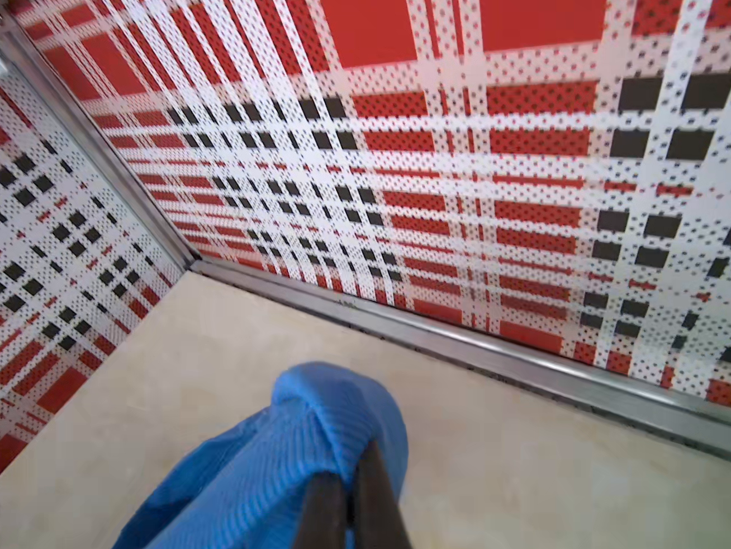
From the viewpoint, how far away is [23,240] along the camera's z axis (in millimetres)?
538

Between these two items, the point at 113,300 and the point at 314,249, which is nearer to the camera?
the point at 314,249

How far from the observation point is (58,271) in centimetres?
58.8

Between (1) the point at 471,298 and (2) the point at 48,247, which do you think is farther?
(2) the point at 48,247

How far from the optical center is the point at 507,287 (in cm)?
40.4

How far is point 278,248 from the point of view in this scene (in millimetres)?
568

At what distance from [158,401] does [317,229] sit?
1.064 feet

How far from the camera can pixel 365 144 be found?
1.129ft

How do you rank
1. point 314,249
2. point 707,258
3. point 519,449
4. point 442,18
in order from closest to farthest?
point 442,18
point 707,258
point 519,449
point 314,249

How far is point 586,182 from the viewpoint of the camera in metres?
0.279

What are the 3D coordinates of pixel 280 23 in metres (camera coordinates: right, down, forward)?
(-0.069, -0.190, 0.290)

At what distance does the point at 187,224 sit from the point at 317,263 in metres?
0.283

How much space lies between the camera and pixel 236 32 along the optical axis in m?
0.315

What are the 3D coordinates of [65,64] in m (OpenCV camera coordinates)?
(-0.410, -0.268, 0.475)

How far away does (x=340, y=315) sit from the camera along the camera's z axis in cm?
55.4

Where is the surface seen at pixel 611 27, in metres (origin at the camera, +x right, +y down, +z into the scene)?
(0.133, -0.126, 0.205)

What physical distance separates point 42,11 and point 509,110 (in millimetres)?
547

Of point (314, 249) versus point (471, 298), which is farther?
point (314, 249)

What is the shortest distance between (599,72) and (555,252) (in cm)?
15.2

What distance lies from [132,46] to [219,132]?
0.401ft

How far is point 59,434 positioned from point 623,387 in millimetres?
731

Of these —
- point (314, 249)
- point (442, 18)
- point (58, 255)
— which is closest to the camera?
point (442, 18)

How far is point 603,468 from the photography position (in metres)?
0.353
